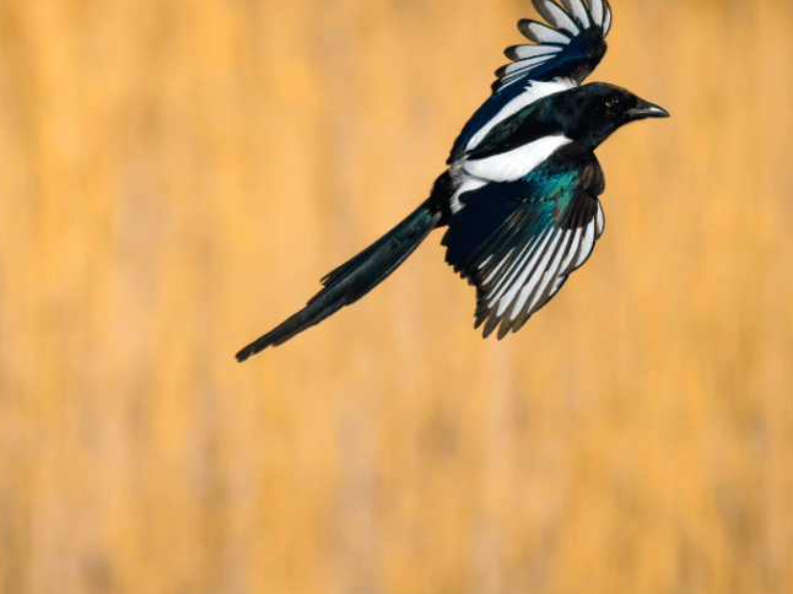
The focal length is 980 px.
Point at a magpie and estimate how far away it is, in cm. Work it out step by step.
Pixel: (513, 177)
Edges: (246, 357), (610, 6)
Apparent size = sqrt((610 - 246)^2 + (357 - 6)^2) = 506 px
Real size ≈ 46.0 cm
Depth = focal length * real size / apparent size = 980 * 46.0 / 506 = 89.1 cm
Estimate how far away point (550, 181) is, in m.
0.872
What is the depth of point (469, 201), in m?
0.896
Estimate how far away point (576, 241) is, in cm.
85.1
